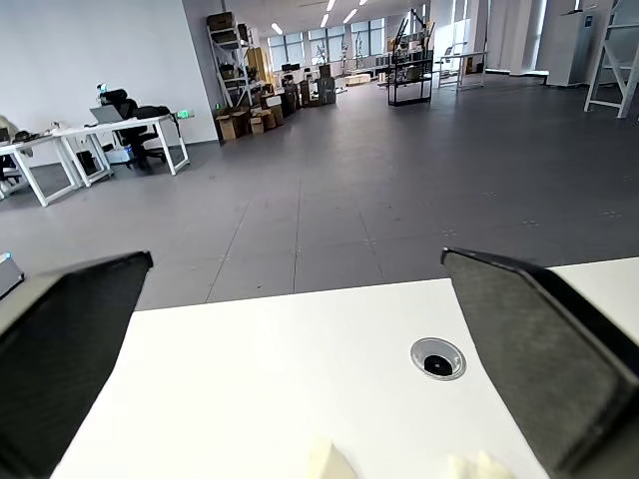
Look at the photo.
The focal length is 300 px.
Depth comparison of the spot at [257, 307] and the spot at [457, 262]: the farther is the spot at [257, 307].
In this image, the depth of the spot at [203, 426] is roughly 350 millimetres.
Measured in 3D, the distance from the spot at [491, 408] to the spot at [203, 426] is 320 millimetres.
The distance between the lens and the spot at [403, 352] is 400 millimetres.
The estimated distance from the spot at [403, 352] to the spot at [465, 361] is 74 millimetres.
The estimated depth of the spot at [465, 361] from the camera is 375 millimetres.
